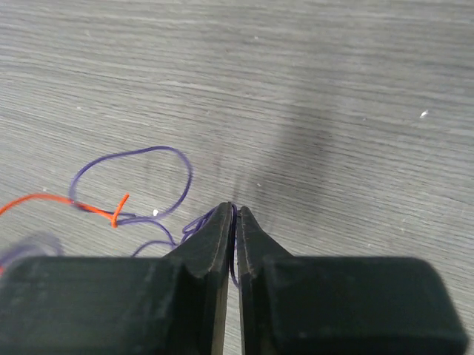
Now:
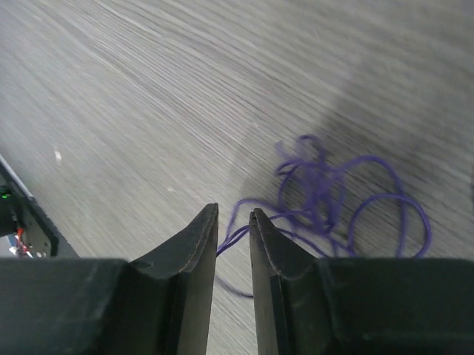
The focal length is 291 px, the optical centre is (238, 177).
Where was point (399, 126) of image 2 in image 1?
[147, 70]
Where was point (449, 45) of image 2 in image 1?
[147, 16]
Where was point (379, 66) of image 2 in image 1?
[124, 40]
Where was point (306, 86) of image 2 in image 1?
[95, 68]
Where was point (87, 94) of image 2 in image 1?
out of view
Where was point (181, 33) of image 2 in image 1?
[13, 65]
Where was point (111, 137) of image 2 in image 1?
out of view
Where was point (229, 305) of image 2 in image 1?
hidden
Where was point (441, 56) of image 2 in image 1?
[147, 23]
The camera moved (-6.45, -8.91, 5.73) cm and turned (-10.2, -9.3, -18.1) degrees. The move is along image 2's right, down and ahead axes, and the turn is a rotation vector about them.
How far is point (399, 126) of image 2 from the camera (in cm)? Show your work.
Match in image 1: (147, 70)
Lens distortion: small
With the camera's turn undone = (147, 70) rotated by (10.2, 9.3, 18.1) degrees = (238, -7)
Shift in x = 238 - 399 = -161 px
Pixels from centre = 238 - 238 = 0 px
Depth = (focal length * move right - pixels from centre * move ahead) / shift = (291 * (-6.45) - 0 * 5.73) / (-161) = (-1876.95 - 0) / (-161) = -1876.95 / (-161) = 11.7 cm
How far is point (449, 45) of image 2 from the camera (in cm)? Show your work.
Match in image 1: (147, 16)
Lens distortion: small
With the camera's turn undone = (147, 16) rotated by (10.2, 9.3, 18.1) degrees = (256, -70)
Shift in x = 256 - 449 = -193 px
Pixels from centre = 256 - 238 = 18 px
Depth = (focal length * move right - pixels from centre * move ahead) / shift = (291 * (-6.45) - 18 * 5.73) / (-193) = (-1876.95 - 103.14) / (-193) = -1980.09 / (-193) = 10.3 cm
